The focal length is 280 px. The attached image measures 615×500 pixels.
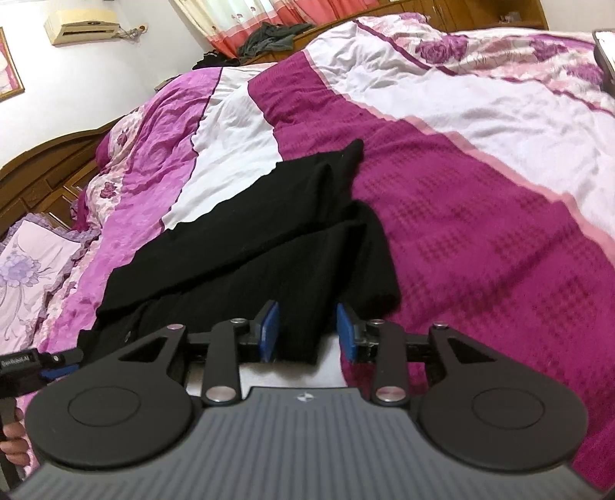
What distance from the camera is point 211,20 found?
6.334 feet

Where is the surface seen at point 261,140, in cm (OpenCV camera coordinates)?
(-9.7, -21.8, 59.9)

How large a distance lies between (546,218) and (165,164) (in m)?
1.107

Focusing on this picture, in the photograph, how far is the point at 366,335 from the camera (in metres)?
0.096

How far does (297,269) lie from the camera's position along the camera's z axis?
6.89 inches

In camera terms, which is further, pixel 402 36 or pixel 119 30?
pixel 119 30

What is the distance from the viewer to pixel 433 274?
0.158 meters

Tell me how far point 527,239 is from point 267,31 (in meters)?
2.525

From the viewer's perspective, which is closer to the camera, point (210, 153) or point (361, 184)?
point (361, 184)

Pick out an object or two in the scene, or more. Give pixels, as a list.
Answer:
- wooden headboard (42, 169)

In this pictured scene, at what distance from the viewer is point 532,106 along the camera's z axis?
0.234 m

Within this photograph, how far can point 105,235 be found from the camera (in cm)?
72.5

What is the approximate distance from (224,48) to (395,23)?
2.114 metres

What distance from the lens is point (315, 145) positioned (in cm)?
45.1

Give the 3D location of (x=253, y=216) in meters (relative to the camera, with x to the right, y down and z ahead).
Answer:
(-0.061, -0.028, 0.328)

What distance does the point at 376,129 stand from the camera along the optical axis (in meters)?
0.373

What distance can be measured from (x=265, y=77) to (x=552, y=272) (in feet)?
2.508

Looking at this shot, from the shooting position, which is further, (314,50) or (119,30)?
(119,30)
